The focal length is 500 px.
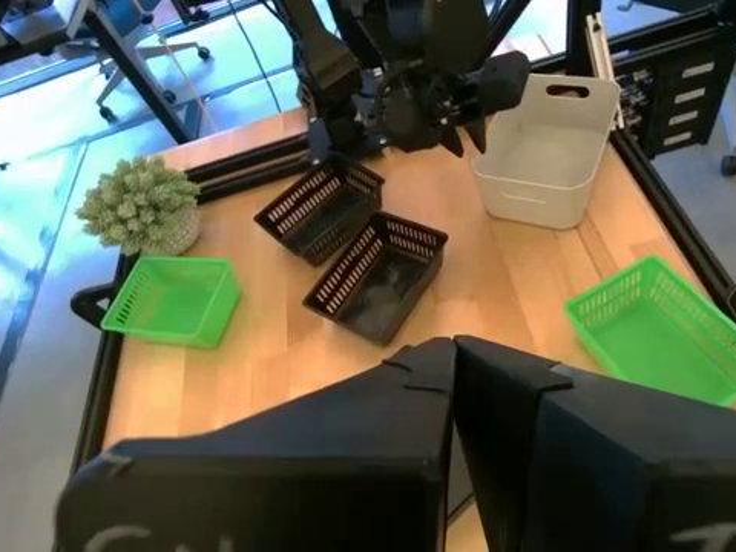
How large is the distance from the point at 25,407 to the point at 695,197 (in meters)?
2.249

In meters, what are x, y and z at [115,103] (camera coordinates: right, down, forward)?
(-1.367, -0.940, 2.795)

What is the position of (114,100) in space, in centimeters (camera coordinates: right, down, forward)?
(-138.4, -96.2, 281.2)

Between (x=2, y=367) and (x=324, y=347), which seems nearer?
(x=324, y=347)

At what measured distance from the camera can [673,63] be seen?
0.759 m

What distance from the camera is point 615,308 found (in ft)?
1.711

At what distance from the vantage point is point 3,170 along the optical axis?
265.8cm

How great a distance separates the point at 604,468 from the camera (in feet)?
0.154

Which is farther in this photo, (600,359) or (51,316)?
(51,316)

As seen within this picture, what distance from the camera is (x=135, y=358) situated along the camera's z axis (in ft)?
2.280

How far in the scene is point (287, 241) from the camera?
71.6 centimetres

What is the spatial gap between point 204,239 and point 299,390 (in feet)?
1.091

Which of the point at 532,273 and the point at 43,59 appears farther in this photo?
the point at 43,59

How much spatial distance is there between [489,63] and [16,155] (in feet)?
9.555

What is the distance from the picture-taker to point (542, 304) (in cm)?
56.9

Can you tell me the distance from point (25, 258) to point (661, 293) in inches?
94.19

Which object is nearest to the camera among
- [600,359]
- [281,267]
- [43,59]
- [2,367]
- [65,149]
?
[600,359]

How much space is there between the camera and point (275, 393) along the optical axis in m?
0.600

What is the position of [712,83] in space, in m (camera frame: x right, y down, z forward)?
(0.575, -0.322, 0.785)

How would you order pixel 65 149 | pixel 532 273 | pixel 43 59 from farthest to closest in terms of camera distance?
pixel 43 59 → pixel 65 149 → pixel 532 273

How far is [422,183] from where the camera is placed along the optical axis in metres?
0.747

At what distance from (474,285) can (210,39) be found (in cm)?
309.5

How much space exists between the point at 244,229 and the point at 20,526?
49.05 inches
